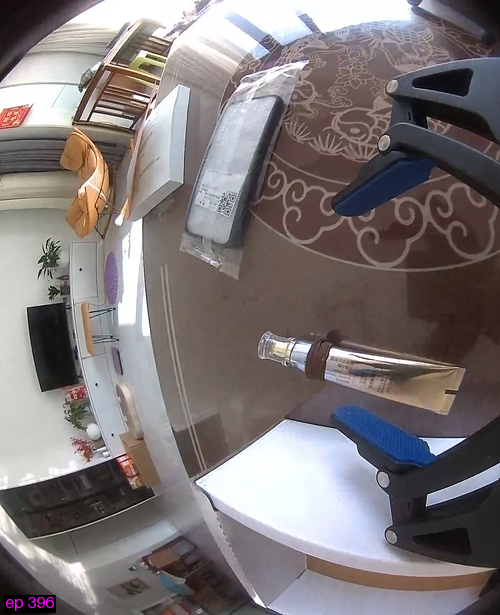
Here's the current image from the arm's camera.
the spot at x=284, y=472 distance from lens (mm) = 114
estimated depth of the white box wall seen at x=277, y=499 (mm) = 92
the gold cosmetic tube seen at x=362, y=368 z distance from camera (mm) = 134
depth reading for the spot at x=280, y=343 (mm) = 159
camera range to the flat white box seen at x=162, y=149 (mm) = 238
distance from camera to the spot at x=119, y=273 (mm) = 1737
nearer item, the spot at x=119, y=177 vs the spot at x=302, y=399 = spot at x=302, y=399
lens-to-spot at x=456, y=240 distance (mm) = 102
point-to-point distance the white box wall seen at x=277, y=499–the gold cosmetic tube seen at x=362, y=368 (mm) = 90
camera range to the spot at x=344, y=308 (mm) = 153
